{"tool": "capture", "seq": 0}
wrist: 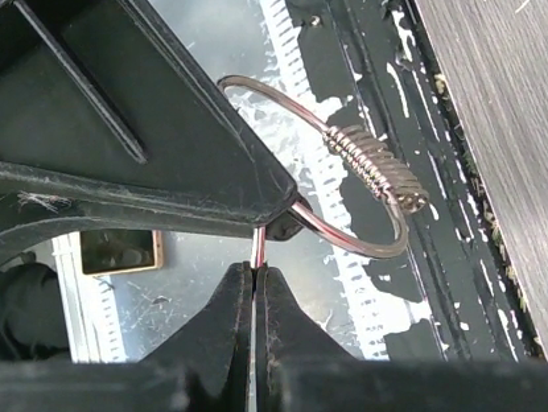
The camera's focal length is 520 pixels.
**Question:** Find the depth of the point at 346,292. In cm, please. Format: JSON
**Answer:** {"value_cm": 44.9}

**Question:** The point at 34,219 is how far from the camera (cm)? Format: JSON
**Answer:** {"value_cm": 15.6}

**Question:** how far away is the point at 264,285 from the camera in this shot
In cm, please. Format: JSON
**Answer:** {"value_cm": 11.9}

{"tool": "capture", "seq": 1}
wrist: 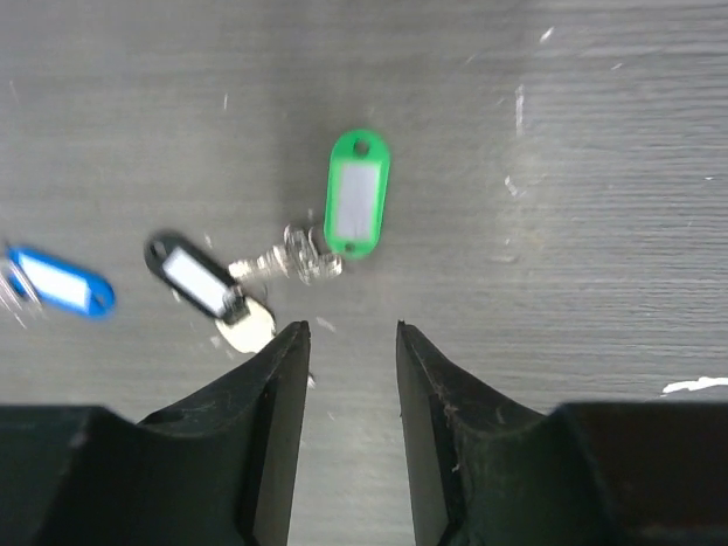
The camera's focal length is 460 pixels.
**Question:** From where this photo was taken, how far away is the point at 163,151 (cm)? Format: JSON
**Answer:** {"value_cm": 17.4}

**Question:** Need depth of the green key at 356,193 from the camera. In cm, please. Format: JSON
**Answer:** {"value_cm": 17.5}

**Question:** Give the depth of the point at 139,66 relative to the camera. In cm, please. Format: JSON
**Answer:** {"value_cm": 16.2}

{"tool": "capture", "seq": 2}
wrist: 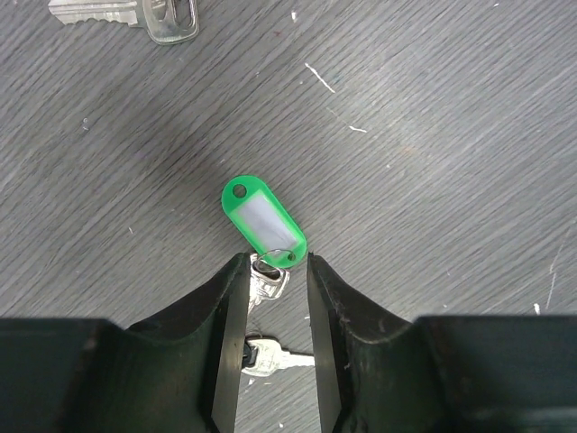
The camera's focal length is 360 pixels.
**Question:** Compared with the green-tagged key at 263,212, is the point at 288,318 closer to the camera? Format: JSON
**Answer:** {"value": false}

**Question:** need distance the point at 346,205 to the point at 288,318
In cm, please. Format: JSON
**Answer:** {"value_cm": 6.6}

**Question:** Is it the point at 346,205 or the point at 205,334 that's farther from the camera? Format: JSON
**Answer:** {"value": "point at 346,205"}

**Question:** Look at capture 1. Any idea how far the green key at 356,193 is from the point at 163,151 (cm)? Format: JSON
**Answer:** {"value_cm": 7.6}

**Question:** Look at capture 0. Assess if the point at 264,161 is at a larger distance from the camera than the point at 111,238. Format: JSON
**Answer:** {"value": false}

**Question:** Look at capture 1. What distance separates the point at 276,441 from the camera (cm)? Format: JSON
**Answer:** {"value_cm": 8.9}

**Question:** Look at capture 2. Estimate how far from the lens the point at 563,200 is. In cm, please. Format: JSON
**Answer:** {"value_cm": 17.2}

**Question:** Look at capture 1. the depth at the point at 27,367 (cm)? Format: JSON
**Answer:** {"value_cm": 22.0}

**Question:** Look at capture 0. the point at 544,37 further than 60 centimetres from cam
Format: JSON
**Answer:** {"value": false}

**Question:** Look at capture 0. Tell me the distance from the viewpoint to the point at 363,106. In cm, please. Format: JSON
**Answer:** {"value_cm": 44.4}

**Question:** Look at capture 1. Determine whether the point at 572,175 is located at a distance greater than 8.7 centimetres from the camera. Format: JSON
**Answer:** {"value": true}

